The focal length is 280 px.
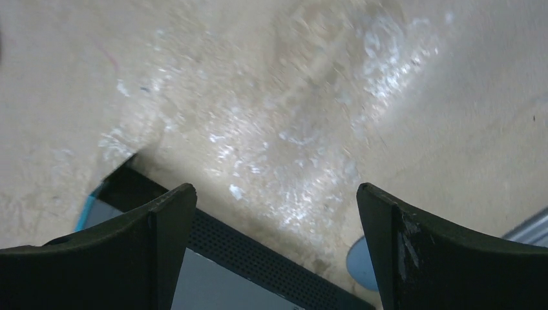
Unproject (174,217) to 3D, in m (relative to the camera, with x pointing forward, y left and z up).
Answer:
(0.120, 0.045, -0.025)

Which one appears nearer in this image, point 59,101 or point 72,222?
point 59,101

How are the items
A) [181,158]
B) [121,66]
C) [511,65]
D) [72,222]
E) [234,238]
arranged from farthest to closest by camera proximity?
[72,222] > [234,238] > [181,158] > [121,66] > [511,65]

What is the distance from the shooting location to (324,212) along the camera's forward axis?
0.790 feet

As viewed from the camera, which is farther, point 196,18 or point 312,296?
point 312,296

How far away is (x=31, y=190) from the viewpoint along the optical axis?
26.6 centimetres

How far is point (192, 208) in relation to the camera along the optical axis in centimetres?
14.7

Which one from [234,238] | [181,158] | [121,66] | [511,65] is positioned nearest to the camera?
[511,65]

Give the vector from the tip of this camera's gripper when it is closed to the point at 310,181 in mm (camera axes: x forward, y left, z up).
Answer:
(78, -27, -2)

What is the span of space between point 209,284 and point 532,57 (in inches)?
10.99

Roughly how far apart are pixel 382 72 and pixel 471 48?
53 millimetres

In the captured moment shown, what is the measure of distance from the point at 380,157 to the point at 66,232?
12.54 inches

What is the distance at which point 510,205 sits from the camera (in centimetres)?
21.9

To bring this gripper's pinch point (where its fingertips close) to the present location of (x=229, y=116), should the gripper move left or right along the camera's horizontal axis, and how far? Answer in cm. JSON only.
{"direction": "left", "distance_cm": 3.5}

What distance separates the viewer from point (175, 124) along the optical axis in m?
0.216

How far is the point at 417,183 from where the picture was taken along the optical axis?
0.715ft

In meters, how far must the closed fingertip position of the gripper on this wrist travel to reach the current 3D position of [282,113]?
0.072

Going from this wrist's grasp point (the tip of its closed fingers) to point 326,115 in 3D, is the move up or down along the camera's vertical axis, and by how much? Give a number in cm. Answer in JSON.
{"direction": "up", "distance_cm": 4.6}

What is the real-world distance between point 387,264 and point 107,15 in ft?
0.719

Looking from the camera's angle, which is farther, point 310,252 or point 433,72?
point 310,252

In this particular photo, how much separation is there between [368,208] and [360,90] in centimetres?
8.9

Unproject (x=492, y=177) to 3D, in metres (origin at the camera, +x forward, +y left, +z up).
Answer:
(0.209, -0.161, -0.014)

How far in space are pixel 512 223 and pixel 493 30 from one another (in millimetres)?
156

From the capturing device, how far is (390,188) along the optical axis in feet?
0.731

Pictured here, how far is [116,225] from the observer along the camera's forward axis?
89mm

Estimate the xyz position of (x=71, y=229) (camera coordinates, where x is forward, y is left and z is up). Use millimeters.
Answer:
(287, 215, -72)

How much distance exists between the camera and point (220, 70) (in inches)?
7.55
